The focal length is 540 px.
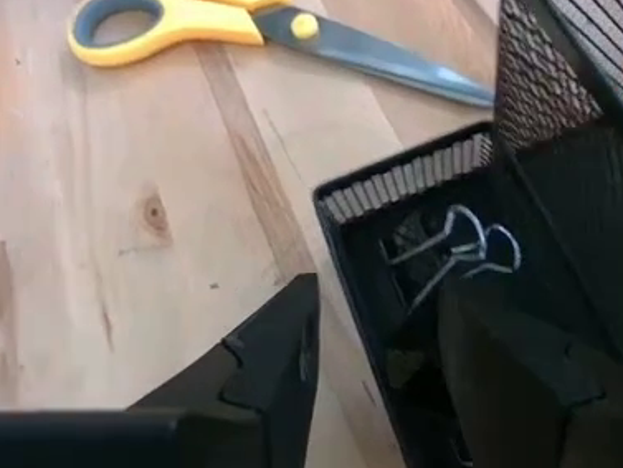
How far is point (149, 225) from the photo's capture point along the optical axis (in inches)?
7.92

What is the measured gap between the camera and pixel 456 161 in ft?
0.55

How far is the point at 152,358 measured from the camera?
18.4 cm

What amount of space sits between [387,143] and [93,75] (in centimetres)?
13.3

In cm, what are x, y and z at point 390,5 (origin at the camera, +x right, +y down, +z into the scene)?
(3.1, -8.9, 20.5)

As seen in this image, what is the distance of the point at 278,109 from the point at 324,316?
8.1cm

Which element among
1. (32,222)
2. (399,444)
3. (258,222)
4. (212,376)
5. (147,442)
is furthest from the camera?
(32,222)

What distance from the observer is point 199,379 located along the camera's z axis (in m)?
0.07

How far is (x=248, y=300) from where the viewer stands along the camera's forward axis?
0.18 metres

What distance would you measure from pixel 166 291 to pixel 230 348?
12.3 centimetres

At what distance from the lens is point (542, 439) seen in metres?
0.07

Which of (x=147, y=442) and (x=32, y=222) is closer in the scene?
(x=147, y=442)

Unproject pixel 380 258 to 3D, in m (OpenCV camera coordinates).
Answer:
(0.022, 0.008, 0.173)

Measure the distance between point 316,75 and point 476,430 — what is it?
151 millimetres

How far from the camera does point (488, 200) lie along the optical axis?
16.8 cm

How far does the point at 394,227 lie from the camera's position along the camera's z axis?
0.17m

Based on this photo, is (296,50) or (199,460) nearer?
(199,460)
